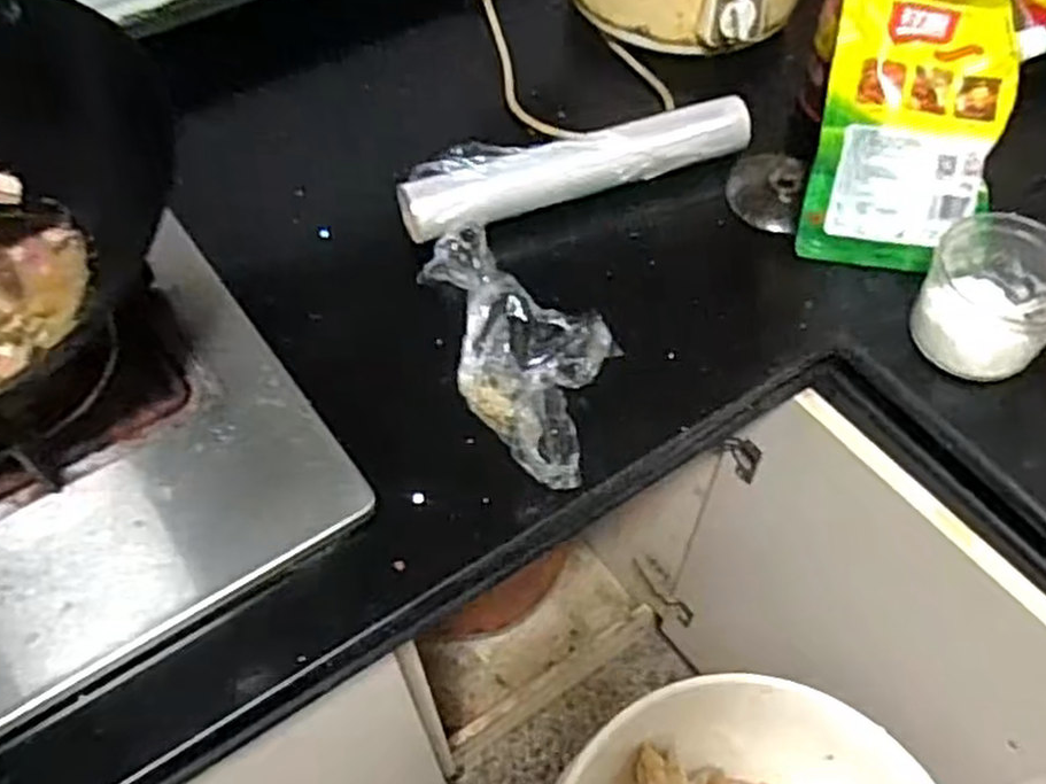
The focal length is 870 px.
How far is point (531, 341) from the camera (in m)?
0.617
